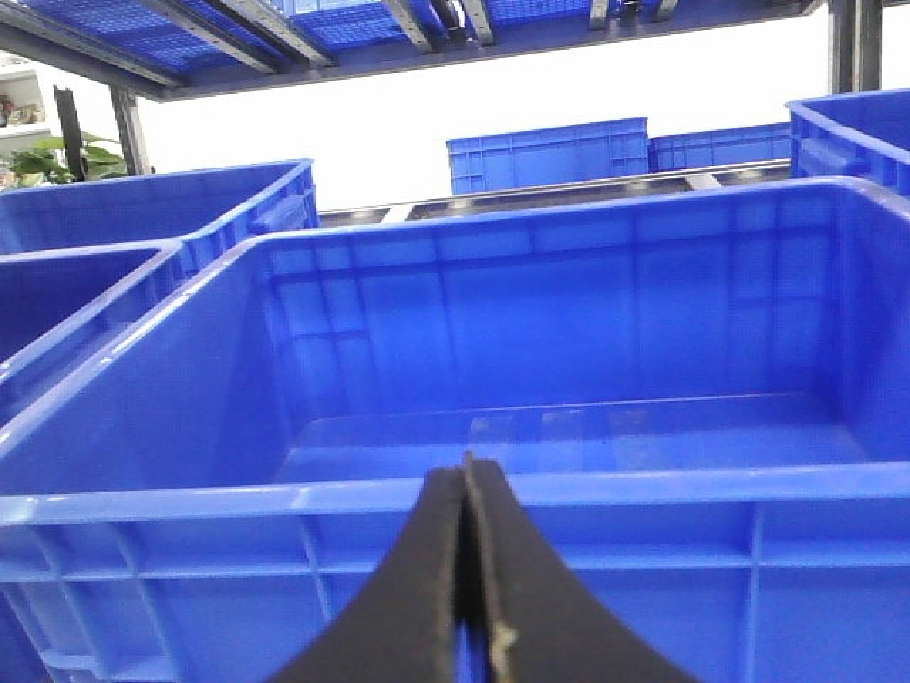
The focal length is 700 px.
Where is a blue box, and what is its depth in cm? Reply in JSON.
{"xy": [607, 148], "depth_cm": 148.2}
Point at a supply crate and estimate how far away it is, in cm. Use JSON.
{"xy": [51, 214], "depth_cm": 90.2}
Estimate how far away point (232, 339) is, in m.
0.47
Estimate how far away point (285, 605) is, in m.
0.24
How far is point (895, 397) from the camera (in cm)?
40.7
